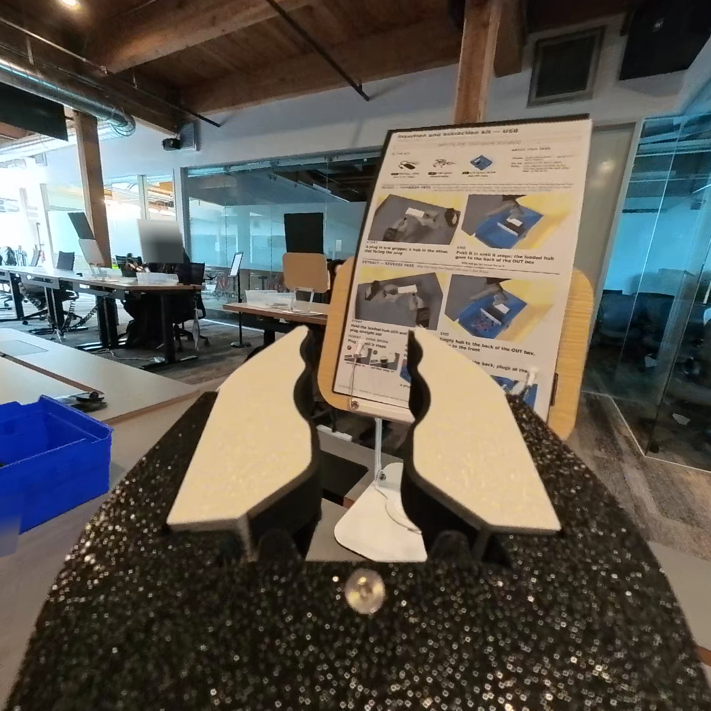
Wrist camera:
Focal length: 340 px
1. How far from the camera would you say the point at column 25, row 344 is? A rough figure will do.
1.2 meters
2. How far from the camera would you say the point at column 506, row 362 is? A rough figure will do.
0.4 meters
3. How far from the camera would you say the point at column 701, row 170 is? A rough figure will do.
2.7 meters
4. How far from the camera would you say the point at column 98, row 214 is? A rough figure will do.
4.6 meters
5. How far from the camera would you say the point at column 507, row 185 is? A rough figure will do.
0.5 meters
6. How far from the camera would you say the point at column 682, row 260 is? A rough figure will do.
2.9 meters
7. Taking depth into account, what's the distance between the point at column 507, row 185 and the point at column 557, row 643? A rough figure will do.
0.5 meters
